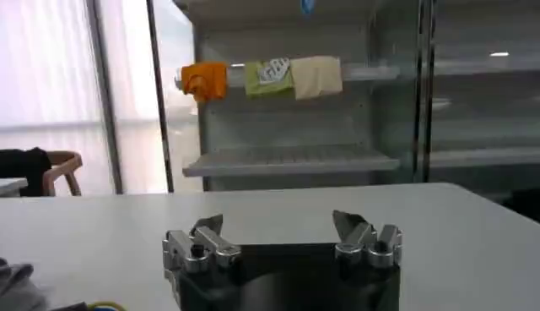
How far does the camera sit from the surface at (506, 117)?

about 140.3 centimeters

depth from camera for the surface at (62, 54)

about 177.3 centimeters

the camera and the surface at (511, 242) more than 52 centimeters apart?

no

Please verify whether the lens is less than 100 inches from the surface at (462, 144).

yes

